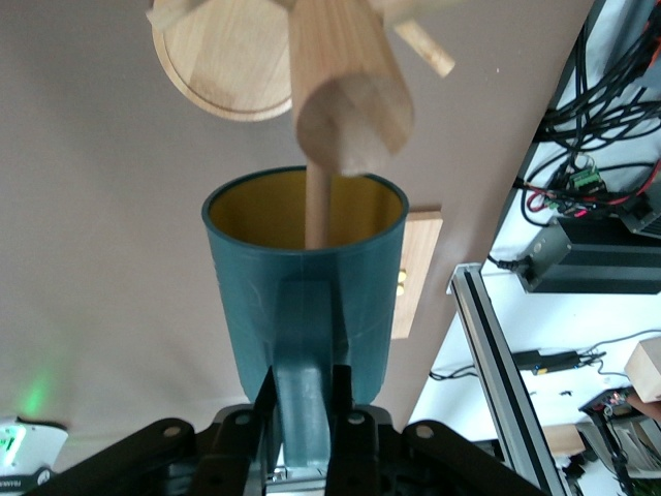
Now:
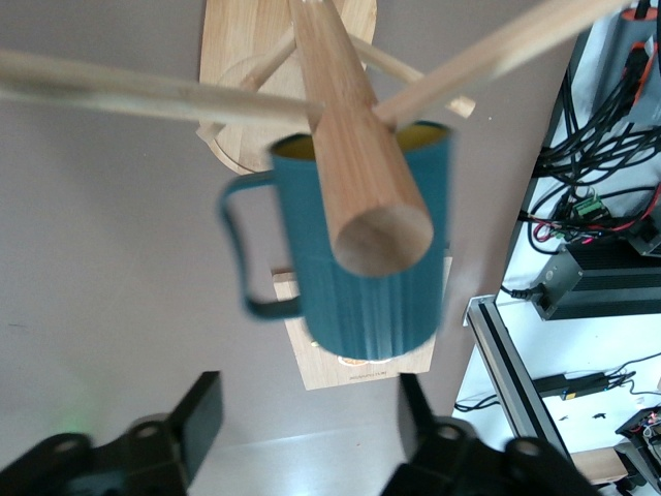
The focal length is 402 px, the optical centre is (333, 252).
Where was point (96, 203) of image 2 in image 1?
[68, 128]
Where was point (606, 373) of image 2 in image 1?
[579, 352]
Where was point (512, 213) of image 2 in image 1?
[508, 178]
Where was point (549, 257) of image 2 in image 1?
[540, 229]
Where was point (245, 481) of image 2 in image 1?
hidden
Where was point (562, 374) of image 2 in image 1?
[536, 350]
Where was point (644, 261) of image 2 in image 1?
[634, 240]
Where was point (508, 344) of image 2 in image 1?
[490, 315]
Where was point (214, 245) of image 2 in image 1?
[196, 187]
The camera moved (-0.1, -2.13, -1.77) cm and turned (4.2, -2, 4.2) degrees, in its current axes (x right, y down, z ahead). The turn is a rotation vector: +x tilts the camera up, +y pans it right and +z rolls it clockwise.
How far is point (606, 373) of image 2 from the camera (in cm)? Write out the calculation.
Same point in image 1: (579, 352)
Lens distortion: small
Corrected for the turn = (579, 352) rotated by (-4.2, 2, -4.2) degrees = (612, 367)
Disparity in x = 612 - 606 = 6 px, too small to triangulate
Depth by eye ~ 96.1 cm
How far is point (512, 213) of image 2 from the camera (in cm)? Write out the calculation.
Same point in image 1: (508, 178)
Lens distortion: small
Corrected for the turn = (508, 178) rotated by (-4.2, 2, -4.2) degrees = (518, 194)
Disparity in y = 194 - 213 = -19 px
Pixels from centre = 194 - 252 = -58 px
Depth = (focal length * move down - pixels from centre * move ahead) / disparity = (402 * (-2.13) - (-58) * (-1.77)) / (-19) = (-856.26 - 102.66) / (-19) = -958.92 / (-19) = 50.5 cm
